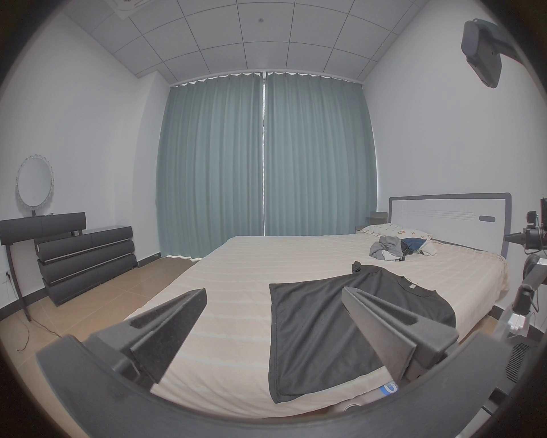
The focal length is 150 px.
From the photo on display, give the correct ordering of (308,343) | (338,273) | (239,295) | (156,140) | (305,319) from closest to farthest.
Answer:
(308,343)
(305,319)
(239,295)
(338,273)
(156,140)

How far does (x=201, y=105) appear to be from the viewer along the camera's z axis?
1778 millimetres

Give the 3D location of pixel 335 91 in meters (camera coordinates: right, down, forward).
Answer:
(1.007, -2.050, 1.801)

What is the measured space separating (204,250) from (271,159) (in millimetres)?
1564

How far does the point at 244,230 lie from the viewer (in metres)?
1.95

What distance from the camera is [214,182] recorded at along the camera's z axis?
1.88m

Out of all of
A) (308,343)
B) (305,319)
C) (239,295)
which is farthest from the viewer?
(239,295)

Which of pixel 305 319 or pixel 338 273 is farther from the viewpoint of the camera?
pixel 338 273

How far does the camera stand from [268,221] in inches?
76.66

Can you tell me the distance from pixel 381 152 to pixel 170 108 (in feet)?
11.01

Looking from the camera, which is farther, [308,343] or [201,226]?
[201,226]

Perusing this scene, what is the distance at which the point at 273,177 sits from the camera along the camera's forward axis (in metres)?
1.90

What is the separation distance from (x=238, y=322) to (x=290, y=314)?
0.15m

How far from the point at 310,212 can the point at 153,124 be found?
8.747ft

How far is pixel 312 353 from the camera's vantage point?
249 mm

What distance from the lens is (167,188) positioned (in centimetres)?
187.2

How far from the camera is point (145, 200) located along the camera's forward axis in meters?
1.66

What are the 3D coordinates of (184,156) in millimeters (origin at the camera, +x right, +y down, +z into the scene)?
(-1273, -889, 1843)

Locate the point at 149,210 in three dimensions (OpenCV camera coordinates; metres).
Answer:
(-1.777, -0.121, 1.741)

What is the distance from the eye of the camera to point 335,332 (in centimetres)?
30.1

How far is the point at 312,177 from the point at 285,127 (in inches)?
31.01

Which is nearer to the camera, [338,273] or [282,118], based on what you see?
[338,273]

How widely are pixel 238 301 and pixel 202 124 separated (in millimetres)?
2317
